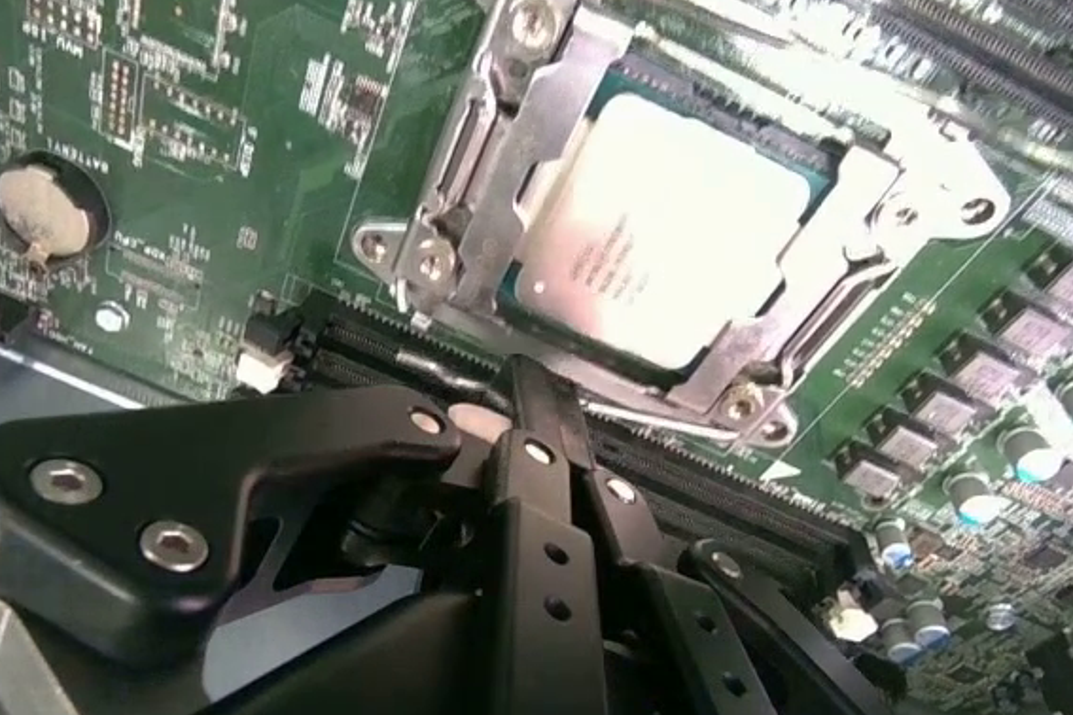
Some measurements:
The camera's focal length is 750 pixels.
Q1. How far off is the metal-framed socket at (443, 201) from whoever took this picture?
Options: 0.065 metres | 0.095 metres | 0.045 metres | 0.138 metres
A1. 0.138 metres

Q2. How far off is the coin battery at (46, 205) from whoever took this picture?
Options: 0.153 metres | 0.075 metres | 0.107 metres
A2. 0.153 metres

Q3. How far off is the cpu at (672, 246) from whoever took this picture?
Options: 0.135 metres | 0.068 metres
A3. 0.135 metres

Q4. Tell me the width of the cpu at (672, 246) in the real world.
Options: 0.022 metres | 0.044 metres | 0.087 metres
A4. 0.044 metres

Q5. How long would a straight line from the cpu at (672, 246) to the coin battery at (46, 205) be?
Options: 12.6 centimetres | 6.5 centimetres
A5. 12.6 centimetres

